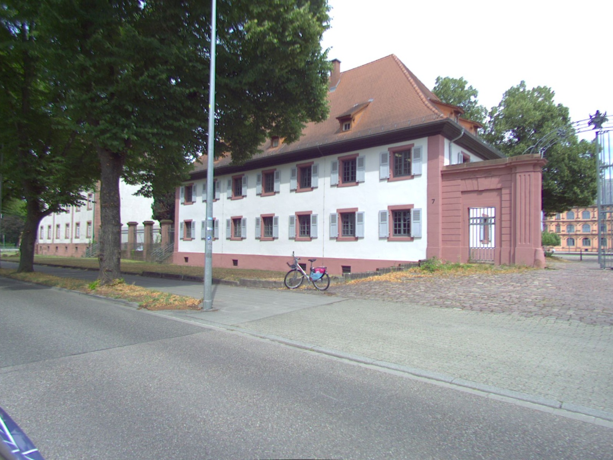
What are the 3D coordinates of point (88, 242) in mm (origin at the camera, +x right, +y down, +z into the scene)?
(-26069, 1382, 45367)

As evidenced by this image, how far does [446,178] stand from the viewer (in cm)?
1787

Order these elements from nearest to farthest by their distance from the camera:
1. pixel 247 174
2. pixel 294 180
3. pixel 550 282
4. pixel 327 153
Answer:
1. pixel 550 282
2. pixel 327 153
3. pixel 294 180
4. pixel 247 174

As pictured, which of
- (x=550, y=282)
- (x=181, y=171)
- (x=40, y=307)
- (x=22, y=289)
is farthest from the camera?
(x=181, y=171)

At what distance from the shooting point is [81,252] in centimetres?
4672

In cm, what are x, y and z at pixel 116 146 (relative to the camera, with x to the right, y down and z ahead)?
(-578, -246, 1154)

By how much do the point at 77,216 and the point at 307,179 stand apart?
38201 millimetres

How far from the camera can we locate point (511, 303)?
28.1 ft

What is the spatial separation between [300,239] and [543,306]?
16014 millimetres

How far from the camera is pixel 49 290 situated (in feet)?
41.3

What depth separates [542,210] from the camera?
15510 mm

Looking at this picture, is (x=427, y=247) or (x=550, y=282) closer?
(x=550, y=282)

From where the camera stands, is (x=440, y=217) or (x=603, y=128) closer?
(x=603, y=128)

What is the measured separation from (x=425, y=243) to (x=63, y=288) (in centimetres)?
1480

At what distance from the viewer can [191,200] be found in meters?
31.2

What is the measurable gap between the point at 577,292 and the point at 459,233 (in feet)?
25.8

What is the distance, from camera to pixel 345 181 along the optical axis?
70.6 feet

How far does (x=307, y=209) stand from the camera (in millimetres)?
22987

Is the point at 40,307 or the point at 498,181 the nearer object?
the point at 40,307

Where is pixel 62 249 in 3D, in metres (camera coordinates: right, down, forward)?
(-32.87, 2.53, 51.11)

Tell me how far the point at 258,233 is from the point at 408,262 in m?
10.9

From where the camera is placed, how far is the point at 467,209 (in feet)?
56.6

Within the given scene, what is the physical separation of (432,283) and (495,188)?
701 cm
